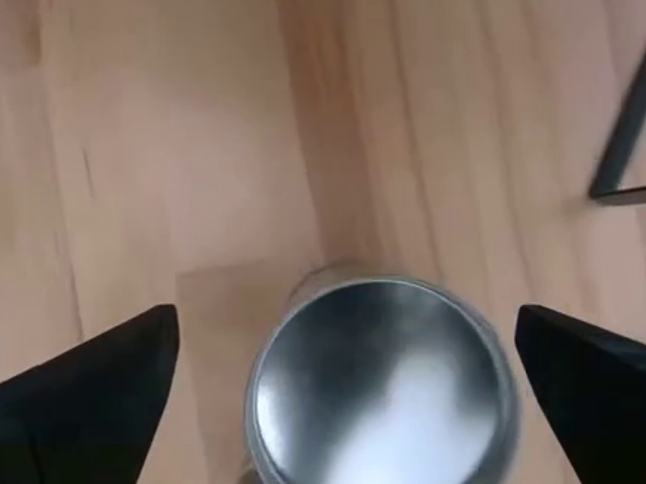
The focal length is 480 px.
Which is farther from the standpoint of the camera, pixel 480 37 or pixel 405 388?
pixel 480 37

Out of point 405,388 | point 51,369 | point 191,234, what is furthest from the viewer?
point 191,234

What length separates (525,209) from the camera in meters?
0.218

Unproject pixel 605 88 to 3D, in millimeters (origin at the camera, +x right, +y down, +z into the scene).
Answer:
(128, -70, 220)

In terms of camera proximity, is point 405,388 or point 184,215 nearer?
point 405,388

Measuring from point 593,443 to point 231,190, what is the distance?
0.168m

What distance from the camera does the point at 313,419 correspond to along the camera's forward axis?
0.116 metres

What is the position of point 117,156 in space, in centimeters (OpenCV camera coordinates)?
(-9.3, -3.9, 21.4)

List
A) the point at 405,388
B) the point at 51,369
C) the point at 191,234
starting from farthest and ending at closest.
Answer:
the point at 191,234
the point at 405,388
the point at 51,369

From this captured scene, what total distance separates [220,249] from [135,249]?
38 mm

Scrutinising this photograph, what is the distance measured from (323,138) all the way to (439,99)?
0.181 feet

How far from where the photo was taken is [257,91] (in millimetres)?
216

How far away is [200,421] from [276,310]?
6.0cm

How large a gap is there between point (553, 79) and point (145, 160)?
0.188 m

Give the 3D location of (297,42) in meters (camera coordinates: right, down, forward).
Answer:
(-0.012, -0.091, 0.217)

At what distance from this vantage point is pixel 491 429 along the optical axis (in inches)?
4.71

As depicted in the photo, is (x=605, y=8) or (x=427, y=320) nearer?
(x=427, y=320)

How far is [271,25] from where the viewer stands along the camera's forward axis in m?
0.216

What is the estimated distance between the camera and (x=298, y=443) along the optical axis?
11.6cm

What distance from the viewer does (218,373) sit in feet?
0.699

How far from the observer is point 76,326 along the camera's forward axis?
0.212 meters

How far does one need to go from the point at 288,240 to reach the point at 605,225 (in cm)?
14.3

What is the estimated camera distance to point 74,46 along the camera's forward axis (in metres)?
0.214
